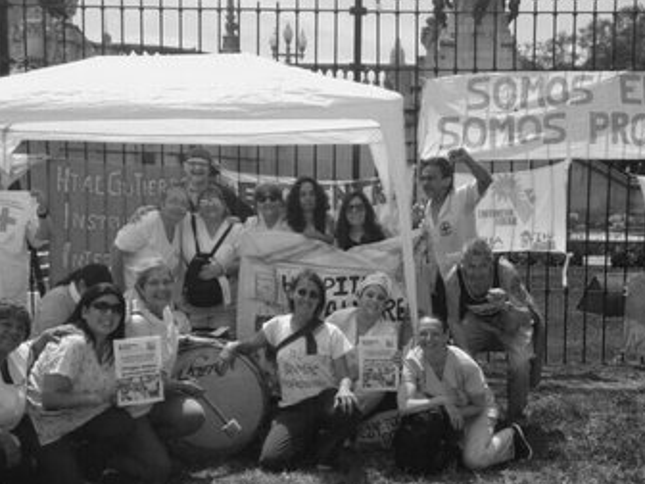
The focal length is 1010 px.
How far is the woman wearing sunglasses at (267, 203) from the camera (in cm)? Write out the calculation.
Opposite edges: (265, 183), (265, 228)
Real span ≈ 30.7 cm
Span in pixels = 228 - 183 = 45 px
Depth = focal length × real span / span in pixels = 1010 × 30.7 / 45 = 689.0 cm
